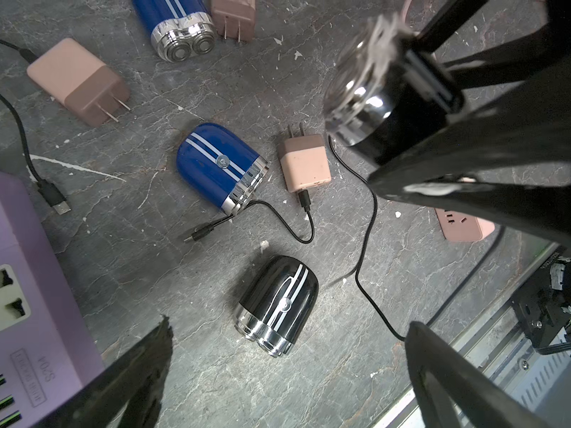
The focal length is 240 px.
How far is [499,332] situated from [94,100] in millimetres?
481

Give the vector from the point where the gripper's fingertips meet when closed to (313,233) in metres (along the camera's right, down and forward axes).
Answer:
(0.026, -0.029, 0.143)

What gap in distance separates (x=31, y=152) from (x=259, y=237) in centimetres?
18.6

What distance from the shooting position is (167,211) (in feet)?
0.674

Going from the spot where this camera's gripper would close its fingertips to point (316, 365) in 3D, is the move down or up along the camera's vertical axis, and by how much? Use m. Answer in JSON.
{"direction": "down", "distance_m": 0.086}

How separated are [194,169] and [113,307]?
0.384 ft

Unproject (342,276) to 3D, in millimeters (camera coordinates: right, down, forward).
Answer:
(58, 59, 246)

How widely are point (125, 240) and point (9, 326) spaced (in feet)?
0.242

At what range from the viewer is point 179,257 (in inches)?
8.07

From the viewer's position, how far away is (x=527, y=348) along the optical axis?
30.7cm

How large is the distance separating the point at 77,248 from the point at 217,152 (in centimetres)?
12.6

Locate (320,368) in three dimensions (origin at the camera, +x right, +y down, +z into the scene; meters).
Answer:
(0.033, 0.136, 0.230)

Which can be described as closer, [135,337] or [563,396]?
[135,337]

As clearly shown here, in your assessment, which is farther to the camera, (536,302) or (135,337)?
(536,302)

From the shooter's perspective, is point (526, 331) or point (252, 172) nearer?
point (252, 172)

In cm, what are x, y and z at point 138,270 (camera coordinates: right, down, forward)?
(-11.8, 4.2, 19.5)

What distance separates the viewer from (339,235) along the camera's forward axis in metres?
0.251

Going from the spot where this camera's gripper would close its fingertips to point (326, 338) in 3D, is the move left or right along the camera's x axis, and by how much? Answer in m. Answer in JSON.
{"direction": "right", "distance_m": 0.039}

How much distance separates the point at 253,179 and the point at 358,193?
0.125 m

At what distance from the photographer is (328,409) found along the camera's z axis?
0.229 meters

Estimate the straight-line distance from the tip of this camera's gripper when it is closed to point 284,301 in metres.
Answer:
0.098

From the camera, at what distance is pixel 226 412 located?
20.4cm

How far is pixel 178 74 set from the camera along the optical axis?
0.220 metres

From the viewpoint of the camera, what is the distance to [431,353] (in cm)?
7.9

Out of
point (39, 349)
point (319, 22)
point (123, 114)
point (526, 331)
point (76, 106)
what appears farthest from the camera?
point (526, 331)

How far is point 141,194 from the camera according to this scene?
201mm

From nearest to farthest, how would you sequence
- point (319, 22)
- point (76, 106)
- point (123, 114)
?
point (76, 106) → point (123, 114) → point (319, 22)
